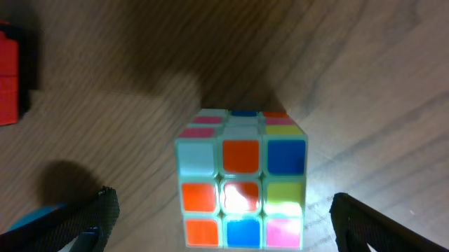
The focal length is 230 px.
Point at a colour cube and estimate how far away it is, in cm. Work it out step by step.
Pixel: (240, 148)
Endpoints: (179, 177), (305, 180)
Apparent span = sqrt((305 - 179)^2 + (180 - 177)^2) = 126 px
Actual span: about 5.3 cm
Distance = focal length * actual span / apparent span = 230 * 5.3 / 126 = 9.7 cm
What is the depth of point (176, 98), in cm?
14.9
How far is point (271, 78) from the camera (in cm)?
14.0
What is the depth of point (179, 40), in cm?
14.0
